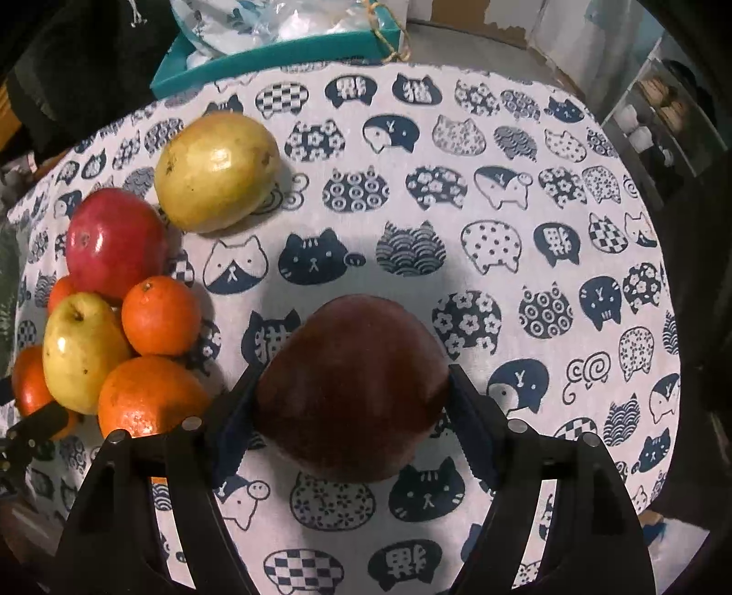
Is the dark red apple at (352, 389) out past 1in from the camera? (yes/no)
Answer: yes
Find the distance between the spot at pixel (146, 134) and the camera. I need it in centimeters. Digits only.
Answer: 16.8
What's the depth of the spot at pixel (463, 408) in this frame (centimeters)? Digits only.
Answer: 8.3
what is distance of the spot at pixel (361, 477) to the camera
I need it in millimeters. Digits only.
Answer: 76
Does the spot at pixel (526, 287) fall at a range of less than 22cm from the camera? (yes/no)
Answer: yes
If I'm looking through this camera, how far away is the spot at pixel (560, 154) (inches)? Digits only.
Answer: 6.4
